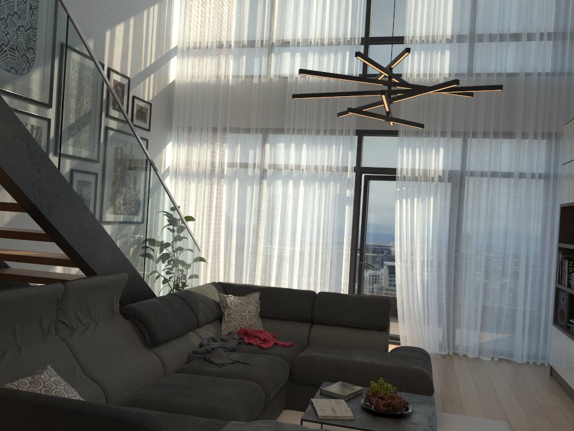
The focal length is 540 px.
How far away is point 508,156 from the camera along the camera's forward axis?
5.90m

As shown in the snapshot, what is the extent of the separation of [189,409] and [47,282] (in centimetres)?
170

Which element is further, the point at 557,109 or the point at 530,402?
the point at 557,109

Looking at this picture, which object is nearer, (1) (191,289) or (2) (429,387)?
(2) (429,387)

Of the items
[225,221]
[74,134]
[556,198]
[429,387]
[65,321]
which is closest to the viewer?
[65,321]

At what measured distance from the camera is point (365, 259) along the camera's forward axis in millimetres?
6603

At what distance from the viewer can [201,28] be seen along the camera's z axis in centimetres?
670

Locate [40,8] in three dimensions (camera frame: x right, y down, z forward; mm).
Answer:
(-1300, -1091, 2822)

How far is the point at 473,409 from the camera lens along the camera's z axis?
4.19m

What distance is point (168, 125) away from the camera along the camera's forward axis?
6777 millimetres

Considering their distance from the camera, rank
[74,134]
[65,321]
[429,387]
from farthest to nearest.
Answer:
1. [429,387]
2. [74,134]
3. [65,321]

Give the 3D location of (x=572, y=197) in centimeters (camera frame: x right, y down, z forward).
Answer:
(257, -16, 487)

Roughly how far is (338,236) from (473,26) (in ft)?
8.98

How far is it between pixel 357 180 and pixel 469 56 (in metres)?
1.83

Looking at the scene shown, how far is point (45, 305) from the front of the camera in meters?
2.73

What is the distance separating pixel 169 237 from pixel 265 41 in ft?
10.3

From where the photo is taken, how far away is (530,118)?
5.71 meters

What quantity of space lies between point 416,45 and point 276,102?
174 centimetres

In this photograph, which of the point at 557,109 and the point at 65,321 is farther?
the point at 557,109

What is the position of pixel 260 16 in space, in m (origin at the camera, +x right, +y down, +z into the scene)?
(-0.32, -2.39, 6.46)

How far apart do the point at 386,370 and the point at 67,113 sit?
2648 mm

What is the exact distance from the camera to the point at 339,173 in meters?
6.34

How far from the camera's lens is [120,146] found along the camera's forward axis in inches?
143
